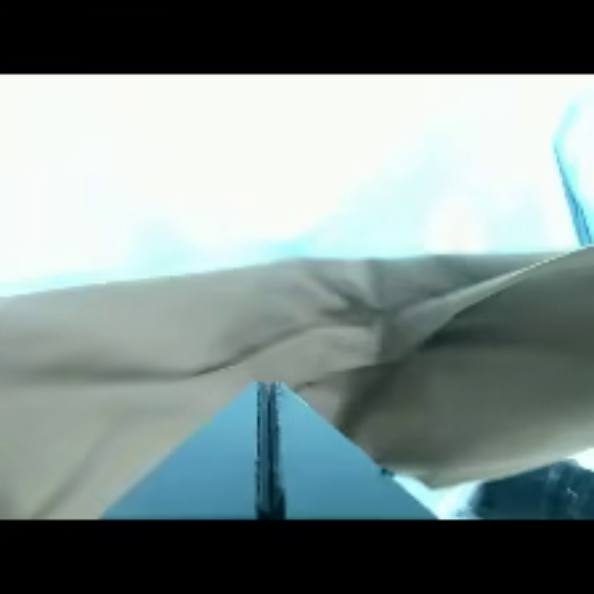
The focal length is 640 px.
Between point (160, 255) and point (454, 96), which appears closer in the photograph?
point (160, 255)

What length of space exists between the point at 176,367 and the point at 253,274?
88 mm

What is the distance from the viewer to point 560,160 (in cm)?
78.4

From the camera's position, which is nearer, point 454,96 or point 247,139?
point 247,139

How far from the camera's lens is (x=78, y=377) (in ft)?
1.196

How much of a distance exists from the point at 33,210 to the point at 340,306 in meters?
0.250

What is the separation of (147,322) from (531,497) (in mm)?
428

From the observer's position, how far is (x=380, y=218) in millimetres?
548

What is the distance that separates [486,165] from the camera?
665mm

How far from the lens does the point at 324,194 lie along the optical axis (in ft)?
1.632

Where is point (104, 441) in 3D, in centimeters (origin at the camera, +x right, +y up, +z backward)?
(-10.2, -8.0, -37.8)

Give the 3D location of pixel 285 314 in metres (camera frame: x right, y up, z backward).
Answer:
(0.006, -0.005, -0.468)

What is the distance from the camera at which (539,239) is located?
29.76 inches

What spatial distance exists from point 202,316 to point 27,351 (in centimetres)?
11.5

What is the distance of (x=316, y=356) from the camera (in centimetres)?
48.6

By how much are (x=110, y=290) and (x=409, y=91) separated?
338 millimetres

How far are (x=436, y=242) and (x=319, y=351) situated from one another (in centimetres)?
19.2

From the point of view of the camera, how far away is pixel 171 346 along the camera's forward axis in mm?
404

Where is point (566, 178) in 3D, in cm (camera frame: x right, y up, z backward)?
(36.2, 16.1, -79.7)

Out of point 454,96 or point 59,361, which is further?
point 454,96

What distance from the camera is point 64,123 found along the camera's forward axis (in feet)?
1.141
